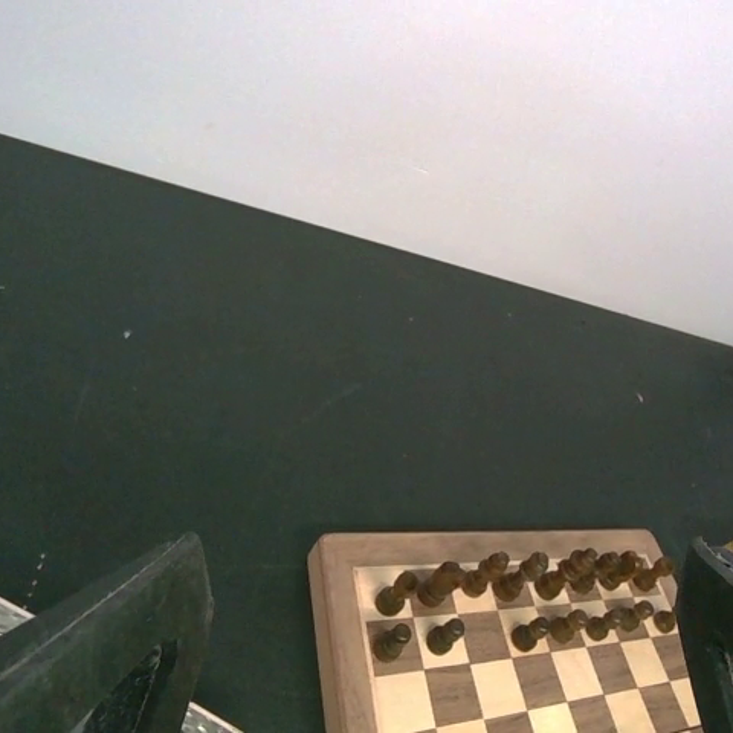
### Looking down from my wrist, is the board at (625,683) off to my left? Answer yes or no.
No

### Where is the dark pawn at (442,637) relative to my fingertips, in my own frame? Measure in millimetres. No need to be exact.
3 mm left, 216 mm down and 171 mm forward

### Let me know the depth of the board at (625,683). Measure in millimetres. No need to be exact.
390 mm

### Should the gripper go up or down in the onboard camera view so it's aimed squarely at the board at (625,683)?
Down

